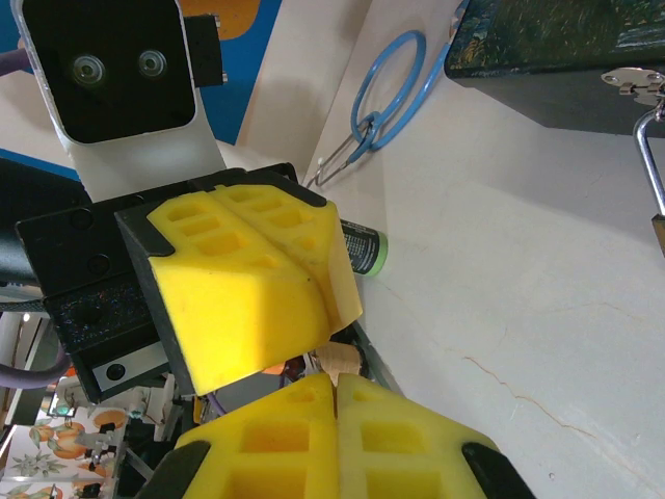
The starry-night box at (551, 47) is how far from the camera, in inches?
About 7 in
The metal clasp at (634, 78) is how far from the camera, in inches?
About 6 in
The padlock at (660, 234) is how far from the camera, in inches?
About 7 in
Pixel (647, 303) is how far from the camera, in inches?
About 8 in
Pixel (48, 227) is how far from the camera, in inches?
About 5 in
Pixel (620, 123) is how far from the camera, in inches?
About 8 in
